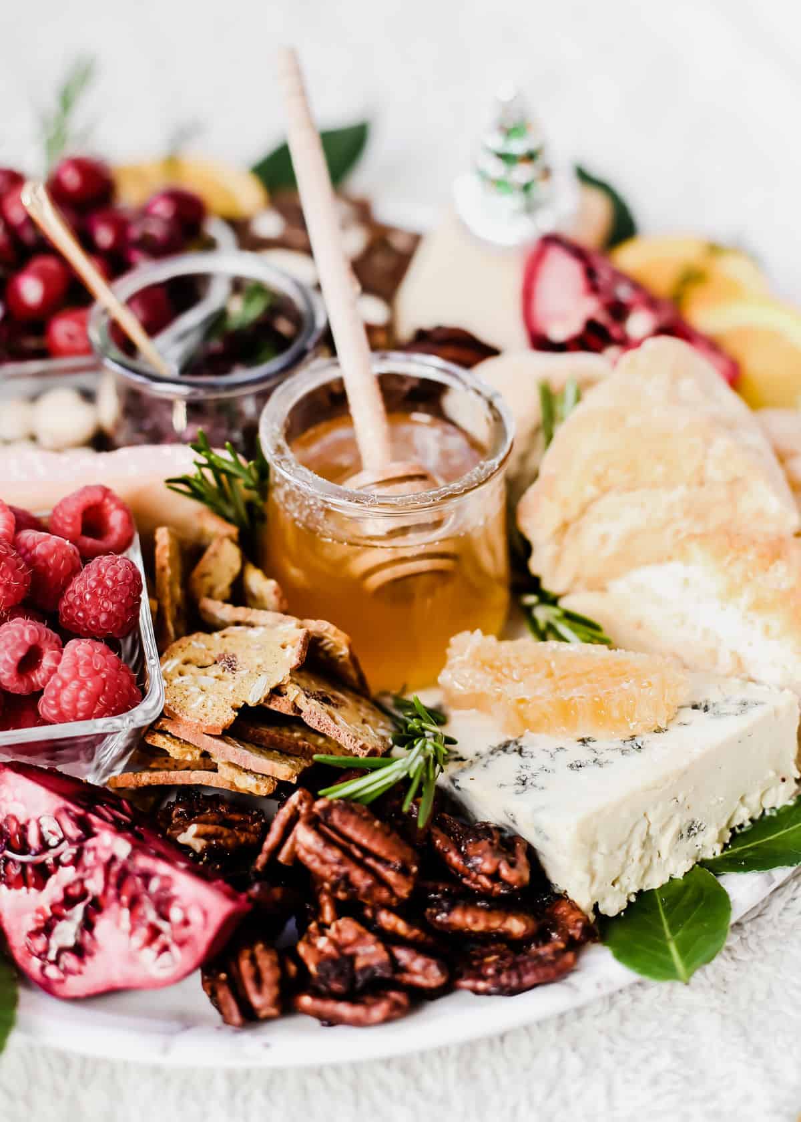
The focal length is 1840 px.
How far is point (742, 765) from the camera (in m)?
0.500
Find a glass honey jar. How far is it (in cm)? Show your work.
Pixel: (390, 534)
Edges: (374, 356), (414, 686)
Apparent span = √((414 − 374)² + (686 − 356)²) = 332 px
Actual span ≈ 9.8 cm
Depth = focal length × actual span / apparent span = 1840 × 9.8 / 332 = 54.3 cm
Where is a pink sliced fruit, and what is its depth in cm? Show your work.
Pixel: (599, 308)
Edges: (525, 276), (736, 364)
Apparent span = √((736 − 525)² + (364 − 276)²) = 229 px
Actual span ≈ 7.9 cm
Depth = focal length × actual span / apparent span = 1840 × 7.9 / 229 = 63.5 cm
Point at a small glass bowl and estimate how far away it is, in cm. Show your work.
Pixel: (203, 392)
Edges: (113, 432), (302, 284)
Apparent span = √((302 − 113)² + (432 − 284)²) = 240 px
Actual span ≈ 7.8 cm
Depth = focal length × actual span / apparent span = 1840 × 7.8 / 240 = 59.8 cm
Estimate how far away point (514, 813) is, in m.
0.481
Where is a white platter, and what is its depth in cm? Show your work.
Pixel: (312, 1042)
Edges: (21, 1031), (789, 874)
Apparent span = √((789 − 21)² + (1031 − 874)²) = 784 px
Actual span ≈ 19.6 cm
Depth = focal length × actual span / apparent span = 1840 × 19.6 / 784 = 46.0 cm
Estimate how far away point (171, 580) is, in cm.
52.5
